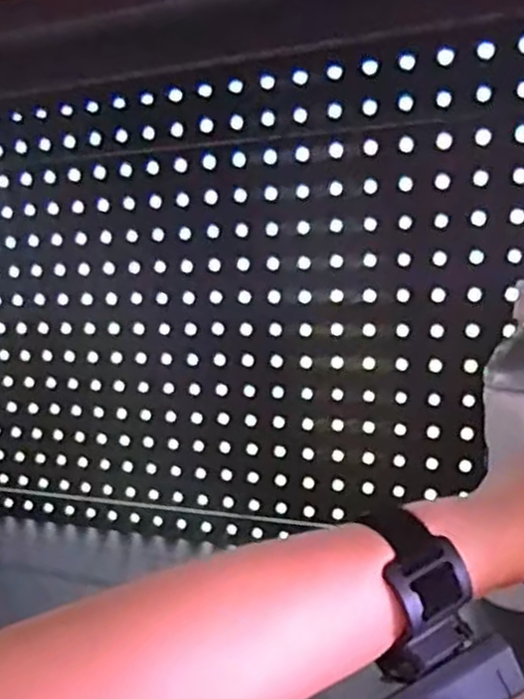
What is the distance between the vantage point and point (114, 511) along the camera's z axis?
0.693 meters

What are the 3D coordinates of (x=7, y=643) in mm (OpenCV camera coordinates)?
(-90, 105, 250)

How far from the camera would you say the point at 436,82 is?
1.736 ft

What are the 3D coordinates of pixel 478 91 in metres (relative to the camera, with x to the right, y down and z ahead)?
(0.139, -0.159, 0.519)

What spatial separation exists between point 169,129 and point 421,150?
0.193 m

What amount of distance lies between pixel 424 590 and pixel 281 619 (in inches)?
2.65

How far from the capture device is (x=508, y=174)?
52.0cm

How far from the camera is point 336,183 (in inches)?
22.06

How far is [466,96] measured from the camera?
52.3cm

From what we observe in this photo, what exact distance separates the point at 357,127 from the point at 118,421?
33.8cm

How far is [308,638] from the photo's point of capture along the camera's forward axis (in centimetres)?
27.9

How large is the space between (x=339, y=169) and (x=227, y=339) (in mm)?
322

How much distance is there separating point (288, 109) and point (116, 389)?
34.2 centimetres

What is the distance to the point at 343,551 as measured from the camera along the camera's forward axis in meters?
0.298

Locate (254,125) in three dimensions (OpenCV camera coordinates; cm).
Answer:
(-0.6, -15.6, 58.2)

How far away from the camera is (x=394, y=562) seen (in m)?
0.305

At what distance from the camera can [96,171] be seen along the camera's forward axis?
63.5cm
